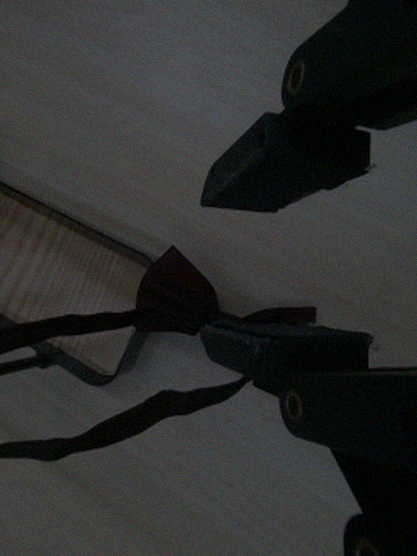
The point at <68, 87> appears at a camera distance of 30 cm.
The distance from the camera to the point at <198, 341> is 27 cm.
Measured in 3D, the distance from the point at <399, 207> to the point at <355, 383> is 22 cm.
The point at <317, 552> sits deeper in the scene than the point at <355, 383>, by 19 cm.
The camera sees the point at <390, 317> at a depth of 24 cm.
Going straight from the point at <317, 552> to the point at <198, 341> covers 17 cm.
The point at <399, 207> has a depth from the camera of 24 cm.
